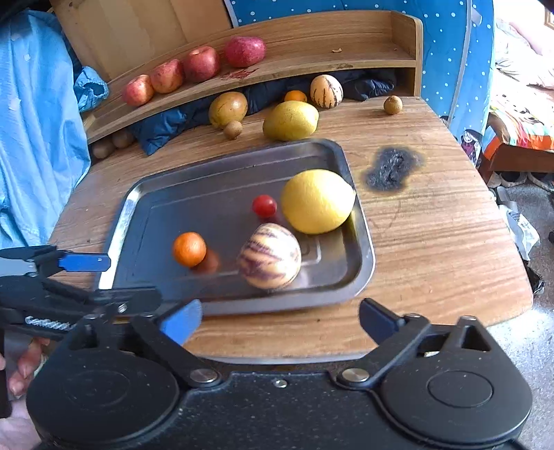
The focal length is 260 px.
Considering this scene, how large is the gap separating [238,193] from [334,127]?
0.16 metres

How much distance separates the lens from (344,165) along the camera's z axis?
0.26 m

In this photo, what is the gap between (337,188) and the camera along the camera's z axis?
202 millimetres

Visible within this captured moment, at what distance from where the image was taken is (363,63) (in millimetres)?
303

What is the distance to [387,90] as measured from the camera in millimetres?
337

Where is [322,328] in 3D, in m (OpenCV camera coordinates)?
(0.032, 0.069, 0.189)

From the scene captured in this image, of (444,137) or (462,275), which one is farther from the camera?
(444,137)

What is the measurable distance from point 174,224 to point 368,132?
0.884 feet

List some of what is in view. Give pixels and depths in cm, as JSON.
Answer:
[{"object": "mango", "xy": [291, 120], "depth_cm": 28.8}, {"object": "small mandarin", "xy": [189, 249], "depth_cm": 23.2}, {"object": "purple-striped melon", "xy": [269, 256], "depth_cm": 18.5}, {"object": "steel tray", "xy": [194, 201], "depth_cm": 30.1}, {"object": "curved wooden shelf", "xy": [312, 45], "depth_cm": 36.1}, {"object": "cherry tomato", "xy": [264, 206], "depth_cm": 25.0}]

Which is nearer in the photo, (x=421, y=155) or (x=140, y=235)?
(x=421, y=155)

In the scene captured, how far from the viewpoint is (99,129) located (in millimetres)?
403

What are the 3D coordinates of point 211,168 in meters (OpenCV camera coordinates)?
(-0.087, -0.089, 0.314)

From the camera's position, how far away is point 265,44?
14.32 inches

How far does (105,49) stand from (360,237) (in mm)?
603

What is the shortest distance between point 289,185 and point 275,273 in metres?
0.08

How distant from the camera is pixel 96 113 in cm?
44.5

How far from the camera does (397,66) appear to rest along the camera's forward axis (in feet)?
0.98

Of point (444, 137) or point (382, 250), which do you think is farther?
point (444, 137)
